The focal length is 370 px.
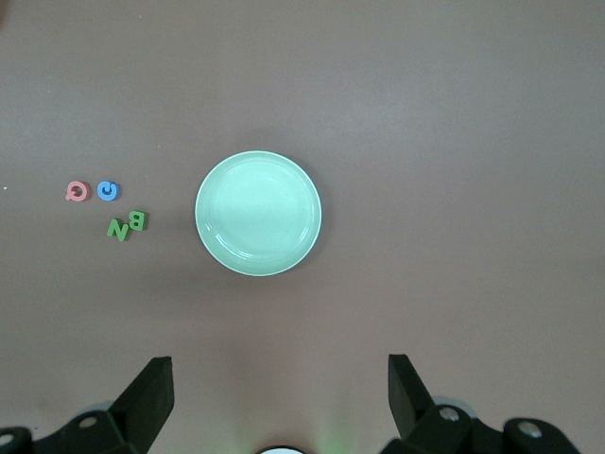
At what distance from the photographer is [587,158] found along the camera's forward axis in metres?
0.578

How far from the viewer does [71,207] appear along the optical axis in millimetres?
600

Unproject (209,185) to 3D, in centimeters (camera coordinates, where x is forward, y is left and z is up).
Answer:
(57.4, 14.9, 6.7)

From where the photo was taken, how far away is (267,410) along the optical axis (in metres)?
0.663

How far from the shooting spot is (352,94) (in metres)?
0.564

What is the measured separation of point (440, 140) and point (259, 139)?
11.21 inches

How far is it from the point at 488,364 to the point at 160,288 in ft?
1.930

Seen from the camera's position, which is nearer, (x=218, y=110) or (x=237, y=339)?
(x=218, y=110)

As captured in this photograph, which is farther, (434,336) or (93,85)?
(434,336)

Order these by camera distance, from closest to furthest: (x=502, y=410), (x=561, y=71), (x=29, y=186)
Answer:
1. (x=561, y=71)
2. (x=29, y=186)
3. (x=502, y=410)

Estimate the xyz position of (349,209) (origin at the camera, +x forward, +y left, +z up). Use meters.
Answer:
(0.596, -0.073, 0.031)

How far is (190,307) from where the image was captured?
629 millimetres

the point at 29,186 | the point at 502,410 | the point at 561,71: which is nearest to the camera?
the point at 561,71

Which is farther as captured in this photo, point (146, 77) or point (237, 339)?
point (237, 339)

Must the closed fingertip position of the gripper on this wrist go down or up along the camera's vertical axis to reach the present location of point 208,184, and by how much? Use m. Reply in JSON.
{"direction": "up", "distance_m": 0.128}

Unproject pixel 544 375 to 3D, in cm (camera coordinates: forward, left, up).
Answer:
(64.5, -42.8, -26.1)

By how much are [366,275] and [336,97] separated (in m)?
0.291

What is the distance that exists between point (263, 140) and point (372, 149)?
17.4 cm

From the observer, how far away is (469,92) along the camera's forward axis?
56.1cm

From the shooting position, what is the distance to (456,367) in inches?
25.35

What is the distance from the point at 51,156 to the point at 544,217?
80.7cm

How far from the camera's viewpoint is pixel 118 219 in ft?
1.972

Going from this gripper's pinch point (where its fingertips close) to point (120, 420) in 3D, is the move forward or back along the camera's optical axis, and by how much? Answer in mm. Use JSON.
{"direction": "back", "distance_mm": 52}

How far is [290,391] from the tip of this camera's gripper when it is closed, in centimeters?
54.4

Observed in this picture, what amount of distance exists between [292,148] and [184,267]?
26.8cm

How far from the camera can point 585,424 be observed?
661 mm

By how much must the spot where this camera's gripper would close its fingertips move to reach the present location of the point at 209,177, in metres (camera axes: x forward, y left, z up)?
(0.400, 0.136, 0.139)
